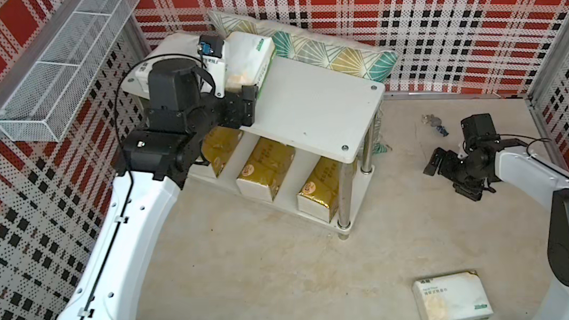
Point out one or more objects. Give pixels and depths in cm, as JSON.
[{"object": "white wire mesh basket", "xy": [41, 106], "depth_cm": 69.7}]
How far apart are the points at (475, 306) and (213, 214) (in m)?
0.633
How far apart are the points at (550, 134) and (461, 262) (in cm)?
55.5
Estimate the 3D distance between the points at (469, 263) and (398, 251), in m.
0.163
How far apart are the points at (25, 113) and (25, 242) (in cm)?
24.1
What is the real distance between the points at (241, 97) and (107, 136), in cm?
55.6
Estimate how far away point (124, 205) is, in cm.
44.7
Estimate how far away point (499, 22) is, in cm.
108.7
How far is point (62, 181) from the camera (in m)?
0.816
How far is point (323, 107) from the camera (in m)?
0.737
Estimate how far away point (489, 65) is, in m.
1.206
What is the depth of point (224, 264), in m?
0.901
